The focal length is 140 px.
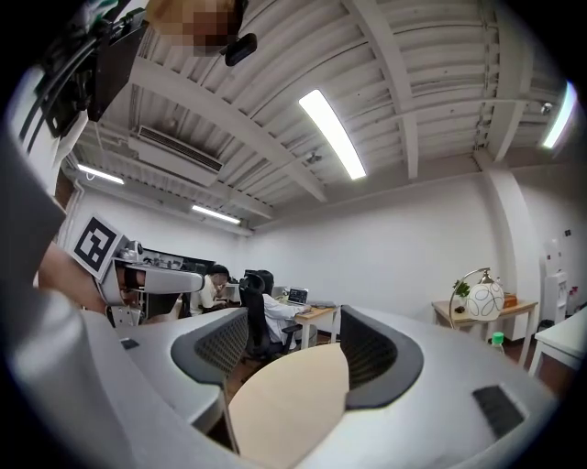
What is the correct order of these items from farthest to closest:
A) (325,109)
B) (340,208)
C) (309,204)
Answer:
(309,204), (340,208), (325,109)

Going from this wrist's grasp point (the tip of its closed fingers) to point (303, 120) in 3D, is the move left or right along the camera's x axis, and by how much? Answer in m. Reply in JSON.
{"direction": "right", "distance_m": 0.106}

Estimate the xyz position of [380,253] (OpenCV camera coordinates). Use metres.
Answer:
(1.388, 0.307, 2.053)

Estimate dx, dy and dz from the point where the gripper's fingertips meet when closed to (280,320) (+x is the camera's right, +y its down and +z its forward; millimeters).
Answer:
(-138, 772, 1099)

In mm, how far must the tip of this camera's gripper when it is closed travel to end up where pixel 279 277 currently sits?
3371

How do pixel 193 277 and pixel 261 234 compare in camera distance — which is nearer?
pixel 193 277

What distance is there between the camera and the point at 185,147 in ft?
5.17

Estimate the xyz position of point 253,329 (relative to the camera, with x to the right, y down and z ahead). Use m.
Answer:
(-0.396, 0.903, 1.139)

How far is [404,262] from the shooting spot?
1.79 m

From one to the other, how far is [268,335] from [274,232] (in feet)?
9.44

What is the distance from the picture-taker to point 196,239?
391.1 cm

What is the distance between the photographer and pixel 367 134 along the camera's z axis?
1.56 m

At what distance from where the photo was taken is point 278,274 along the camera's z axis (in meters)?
3.35

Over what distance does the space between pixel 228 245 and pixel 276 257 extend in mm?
2266

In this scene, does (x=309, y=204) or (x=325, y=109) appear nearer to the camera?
(x=325, y=109)

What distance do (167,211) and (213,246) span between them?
1.83 meters

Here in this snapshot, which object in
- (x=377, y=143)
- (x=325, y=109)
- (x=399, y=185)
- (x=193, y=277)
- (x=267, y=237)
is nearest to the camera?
(x=193, y=277)

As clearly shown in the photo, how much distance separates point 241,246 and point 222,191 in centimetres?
232.0

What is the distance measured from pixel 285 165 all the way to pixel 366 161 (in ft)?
4.60

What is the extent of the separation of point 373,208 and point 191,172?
10.731ft

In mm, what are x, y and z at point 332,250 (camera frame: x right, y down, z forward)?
(716, 308, 2607)

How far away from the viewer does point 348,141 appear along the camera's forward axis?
112.9 centimetres

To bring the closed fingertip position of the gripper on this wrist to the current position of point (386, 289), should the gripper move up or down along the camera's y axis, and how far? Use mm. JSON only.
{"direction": "down", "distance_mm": 816}

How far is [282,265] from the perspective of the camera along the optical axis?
10.935ft

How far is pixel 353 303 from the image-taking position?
83.69 inches

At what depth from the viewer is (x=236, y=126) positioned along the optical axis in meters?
1.32

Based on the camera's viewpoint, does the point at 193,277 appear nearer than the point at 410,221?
Yes
